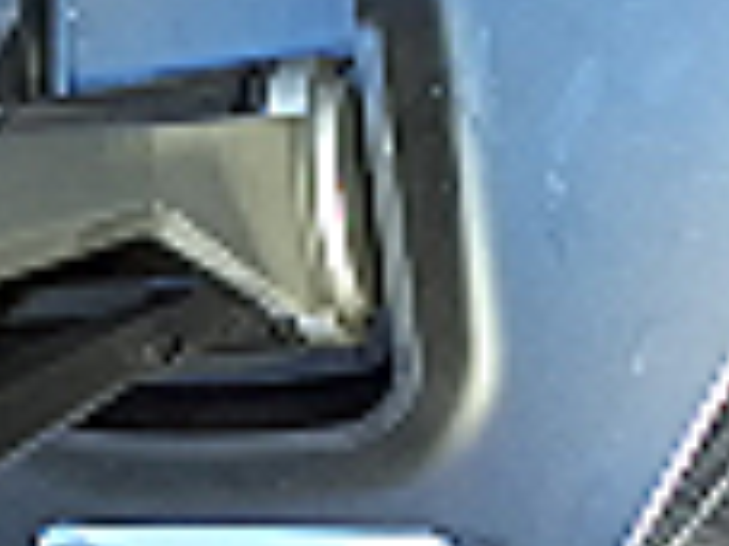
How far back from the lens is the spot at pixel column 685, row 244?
Approx. 366 mm.
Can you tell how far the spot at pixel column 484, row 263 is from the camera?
Approx. 387 mm.
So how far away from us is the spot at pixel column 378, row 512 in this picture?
Approx. 411 mm.
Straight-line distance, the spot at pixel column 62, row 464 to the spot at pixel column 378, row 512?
Approx. 178 mm.
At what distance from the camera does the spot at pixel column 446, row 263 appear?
Approx. 391 mm.
